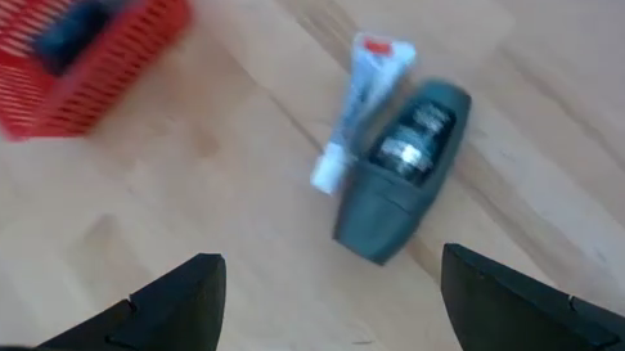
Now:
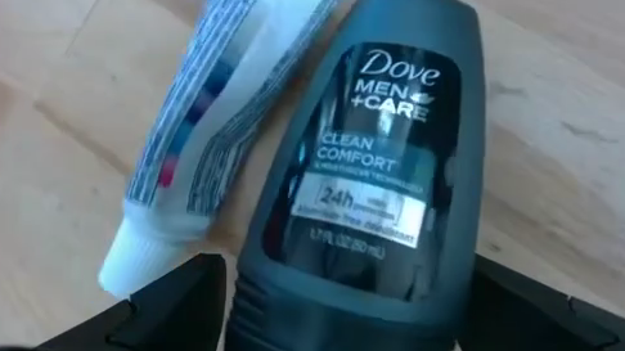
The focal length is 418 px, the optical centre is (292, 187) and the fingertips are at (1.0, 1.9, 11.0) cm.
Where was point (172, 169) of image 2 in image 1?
[348, 132]
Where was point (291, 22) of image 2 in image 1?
[387, 76]
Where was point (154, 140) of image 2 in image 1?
[343, 120]
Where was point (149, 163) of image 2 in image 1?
[338, 129]
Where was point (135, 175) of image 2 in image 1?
[334, 133]
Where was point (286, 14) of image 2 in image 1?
[385, 73]
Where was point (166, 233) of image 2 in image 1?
[341, 159]
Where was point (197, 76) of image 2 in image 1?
[357, 96]
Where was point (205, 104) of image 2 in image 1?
[363, 110]
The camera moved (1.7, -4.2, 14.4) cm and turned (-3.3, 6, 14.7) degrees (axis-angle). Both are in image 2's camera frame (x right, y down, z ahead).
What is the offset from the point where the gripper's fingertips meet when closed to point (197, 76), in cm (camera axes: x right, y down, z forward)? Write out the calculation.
In image 1: (357, 96)
Lens distortion: small
With the camera's turn undone = (357, 96) rotated by (3.3, -6, -14.7) degrees = (285, 63)
Parallax in x = 285 - 197 = 88 px
Pixels from centre = 285 - 292 = -7 px
Depth = (focal length · move right - pixels from centre · move ahead) / parallax = (418 · 1.7 - (-7) · 14.4) / 88 = (710.6 - (-100.8)) / 88 = 811.4 / 88 = 9.2 cm
Right of the camera = (x - centre x) · depth / focal length = (197 - 292) · 9.2 / 418 = -2.1 cm
Down from the camera = (y - centre y) · depth / focal length = (76 - 187) · 9.2 / 418 = -2.4 cm
Offset = (right, down, depth) - fingertips = (-2.1, -2.4, 9.2) - (1.0, 1.9, 11.0) = (-3.1, -4.3, -1.8) cm
Is that point where the fingertips would close? no
